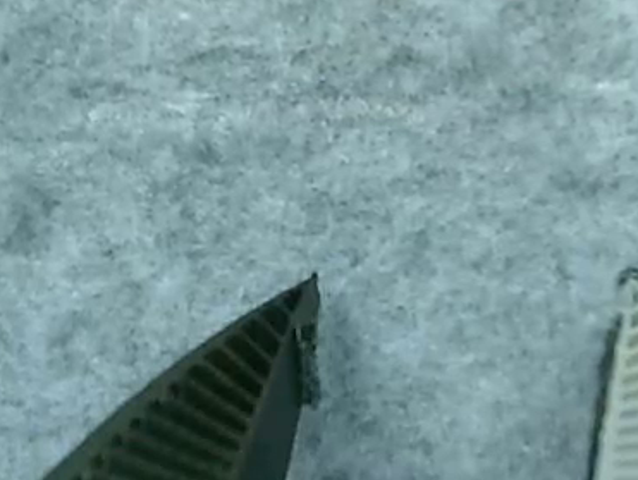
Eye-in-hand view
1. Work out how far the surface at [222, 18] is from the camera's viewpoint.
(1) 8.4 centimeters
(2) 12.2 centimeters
2
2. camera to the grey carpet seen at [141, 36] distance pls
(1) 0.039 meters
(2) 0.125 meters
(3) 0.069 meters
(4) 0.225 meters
2
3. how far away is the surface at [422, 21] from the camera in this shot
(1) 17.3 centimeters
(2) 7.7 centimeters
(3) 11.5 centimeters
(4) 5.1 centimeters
3
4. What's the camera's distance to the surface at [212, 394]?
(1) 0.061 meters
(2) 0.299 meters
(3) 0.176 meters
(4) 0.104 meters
4
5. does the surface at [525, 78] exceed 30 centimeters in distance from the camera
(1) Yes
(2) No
2
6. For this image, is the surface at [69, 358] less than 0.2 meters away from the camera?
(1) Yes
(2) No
1
